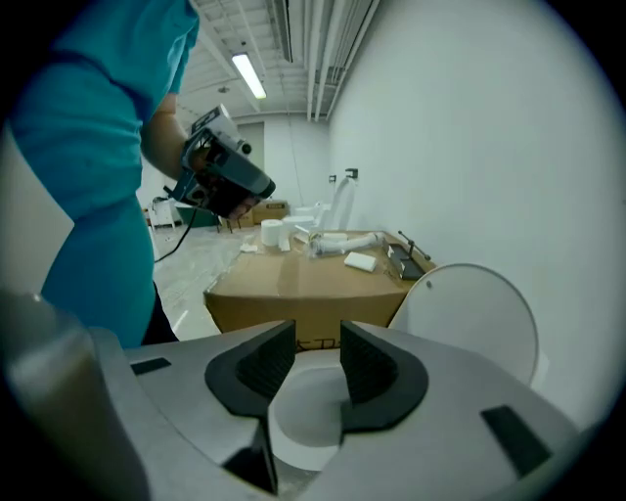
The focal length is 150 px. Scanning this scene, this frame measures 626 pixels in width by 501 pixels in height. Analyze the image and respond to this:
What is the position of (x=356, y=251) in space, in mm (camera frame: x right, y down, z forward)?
(191, 19, 663)

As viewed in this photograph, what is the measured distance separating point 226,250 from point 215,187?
2312 millimetres

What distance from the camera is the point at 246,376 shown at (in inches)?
2.22

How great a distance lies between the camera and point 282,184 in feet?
11.637

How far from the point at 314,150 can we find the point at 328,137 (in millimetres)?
459

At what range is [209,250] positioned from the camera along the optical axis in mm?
2099

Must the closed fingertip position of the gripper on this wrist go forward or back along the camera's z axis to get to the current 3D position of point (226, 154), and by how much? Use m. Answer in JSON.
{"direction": "forward", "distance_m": 0.035}

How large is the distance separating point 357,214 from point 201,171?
4.868 ft

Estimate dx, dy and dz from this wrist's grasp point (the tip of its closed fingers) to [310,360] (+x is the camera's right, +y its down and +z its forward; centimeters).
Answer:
(-0.8, 33.3, 32.5)

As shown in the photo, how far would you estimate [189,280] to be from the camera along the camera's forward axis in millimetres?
1353

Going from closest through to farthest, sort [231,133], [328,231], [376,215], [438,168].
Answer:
[231,133]
[438,168]
[328,231]
[376,215]

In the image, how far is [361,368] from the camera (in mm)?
74

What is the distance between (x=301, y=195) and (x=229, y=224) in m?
1.908

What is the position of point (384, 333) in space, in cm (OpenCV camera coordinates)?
(4.4, 5.3, 7.9)

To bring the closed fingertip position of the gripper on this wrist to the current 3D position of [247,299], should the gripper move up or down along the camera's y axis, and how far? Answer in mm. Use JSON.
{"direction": "down", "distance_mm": 84}

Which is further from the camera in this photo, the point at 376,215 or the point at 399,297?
the point at 376,215

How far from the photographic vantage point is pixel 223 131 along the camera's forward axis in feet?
0.502

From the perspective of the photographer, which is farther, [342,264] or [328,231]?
[328,231]

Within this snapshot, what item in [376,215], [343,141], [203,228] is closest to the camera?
[376,215]

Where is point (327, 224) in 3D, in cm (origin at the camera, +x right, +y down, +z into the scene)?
(10.5, -20.3, 126.1)

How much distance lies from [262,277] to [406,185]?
834mm

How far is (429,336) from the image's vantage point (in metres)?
0.267

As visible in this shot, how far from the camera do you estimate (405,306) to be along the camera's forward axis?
372 mm

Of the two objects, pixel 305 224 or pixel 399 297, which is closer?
pixel 399 297

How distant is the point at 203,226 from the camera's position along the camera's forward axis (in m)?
3.165

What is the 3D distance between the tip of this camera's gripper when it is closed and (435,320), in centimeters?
34.4

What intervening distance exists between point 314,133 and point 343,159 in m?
1.823
